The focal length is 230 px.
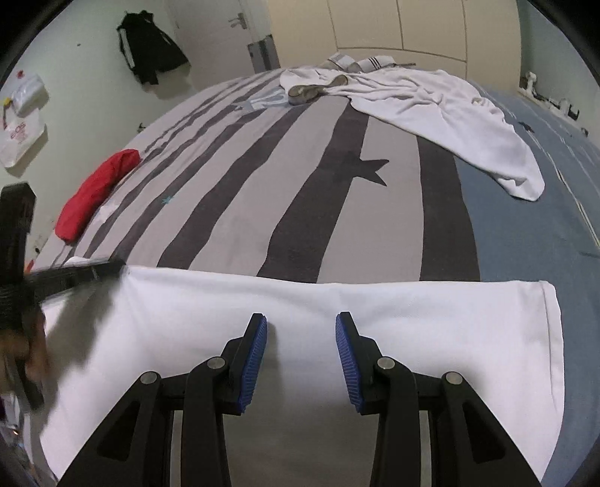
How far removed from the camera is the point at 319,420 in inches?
3.55

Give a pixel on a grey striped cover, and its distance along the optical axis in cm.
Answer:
[300,180], 19.9 cm

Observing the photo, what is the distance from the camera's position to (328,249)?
14.8 centimetres

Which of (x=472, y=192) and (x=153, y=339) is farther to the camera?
(x=472, y=192)

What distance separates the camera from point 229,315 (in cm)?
13.1

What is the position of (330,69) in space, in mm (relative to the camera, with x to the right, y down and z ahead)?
(80, -497, 450)

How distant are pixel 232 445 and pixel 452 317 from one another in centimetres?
13.5

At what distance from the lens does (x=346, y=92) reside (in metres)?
0.330

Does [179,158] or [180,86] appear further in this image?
[180,86]

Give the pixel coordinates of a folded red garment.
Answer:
(94, 195)

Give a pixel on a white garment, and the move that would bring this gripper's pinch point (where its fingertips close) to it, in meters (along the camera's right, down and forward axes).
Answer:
[432,337], offset (0.067, 0.004, -0.030)

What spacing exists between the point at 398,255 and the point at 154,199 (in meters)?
0.285

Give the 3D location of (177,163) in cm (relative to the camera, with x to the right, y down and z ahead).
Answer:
(-18.8, -14.7, 29.9)

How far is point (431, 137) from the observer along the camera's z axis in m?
0.205

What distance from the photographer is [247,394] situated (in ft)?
0.232

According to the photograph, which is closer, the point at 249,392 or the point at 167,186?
the point at 249,392

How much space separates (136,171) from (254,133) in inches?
10.22

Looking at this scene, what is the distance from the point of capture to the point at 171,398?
6.1 cm

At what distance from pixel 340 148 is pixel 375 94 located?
18.7 cm

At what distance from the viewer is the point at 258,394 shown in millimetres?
103
